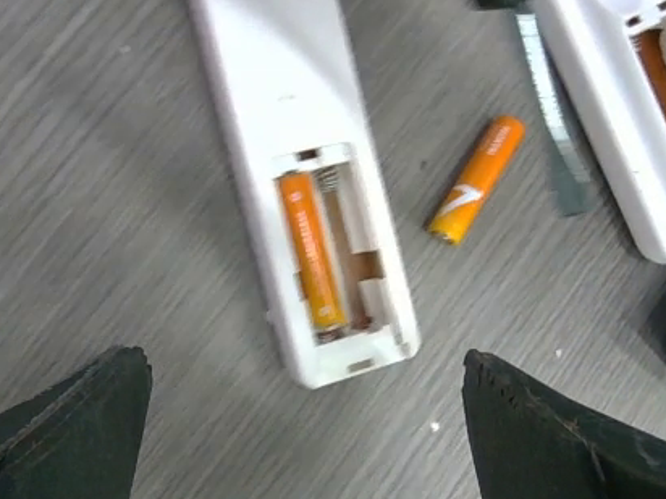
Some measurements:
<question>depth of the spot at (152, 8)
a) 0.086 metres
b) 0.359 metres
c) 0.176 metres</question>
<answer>c</answer>
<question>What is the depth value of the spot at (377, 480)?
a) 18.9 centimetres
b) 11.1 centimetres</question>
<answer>a</answer>
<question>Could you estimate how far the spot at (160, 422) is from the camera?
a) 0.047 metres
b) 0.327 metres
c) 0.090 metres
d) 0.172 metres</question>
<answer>d</answer>
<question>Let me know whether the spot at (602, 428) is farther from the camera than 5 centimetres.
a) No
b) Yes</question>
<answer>b</answer>
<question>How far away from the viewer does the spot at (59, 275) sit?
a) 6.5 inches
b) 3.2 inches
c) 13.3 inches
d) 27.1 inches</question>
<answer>a</answer>
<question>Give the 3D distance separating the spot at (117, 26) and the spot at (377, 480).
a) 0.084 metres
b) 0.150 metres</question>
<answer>b</answer>
